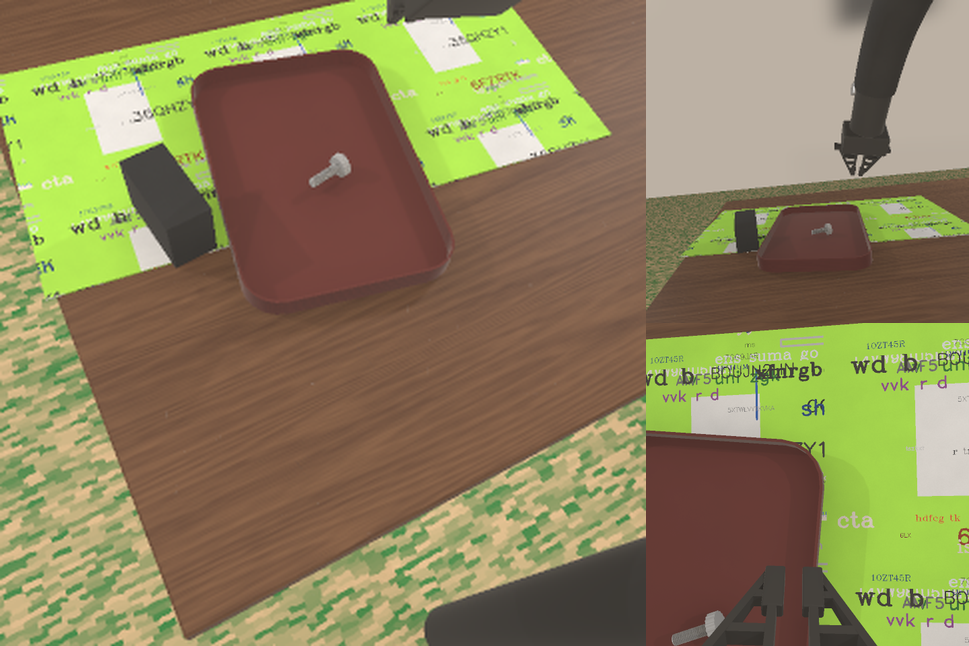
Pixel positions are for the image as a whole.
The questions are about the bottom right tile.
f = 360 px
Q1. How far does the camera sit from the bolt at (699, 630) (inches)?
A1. 9.5 in.

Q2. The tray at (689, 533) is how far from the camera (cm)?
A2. It's 25.7 cm away.

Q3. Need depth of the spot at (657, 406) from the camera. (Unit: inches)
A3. Depth: 10.5 in.

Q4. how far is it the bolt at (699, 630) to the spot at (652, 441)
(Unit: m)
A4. The distance is about 0.138 m.

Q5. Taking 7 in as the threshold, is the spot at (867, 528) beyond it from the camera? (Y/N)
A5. Y

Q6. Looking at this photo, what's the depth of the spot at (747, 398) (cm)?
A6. 25.9 cm from the camera.

